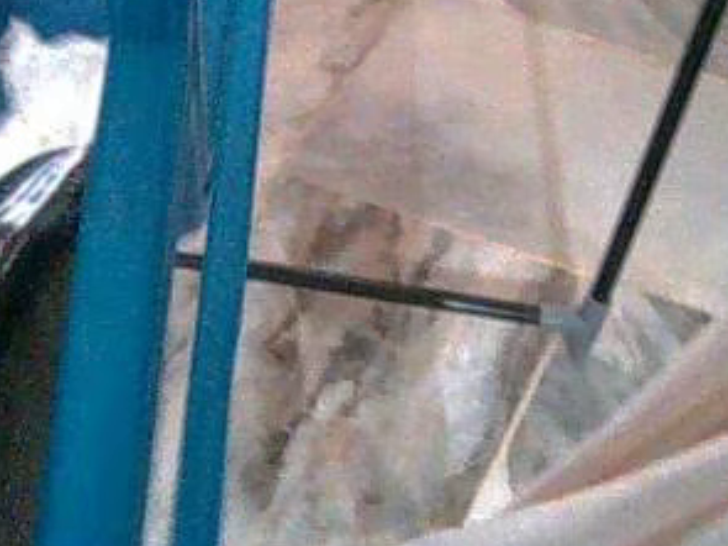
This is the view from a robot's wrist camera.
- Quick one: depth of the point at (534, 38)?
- 107.0 centimetres
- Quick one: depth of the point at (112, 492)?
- 6.7 centimetres
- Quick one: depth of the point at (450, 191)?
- 96.6 centimetres
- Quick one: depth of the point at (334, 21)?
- 103.6 centimetres
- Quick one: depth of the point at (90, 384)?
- 6.8 centimetres
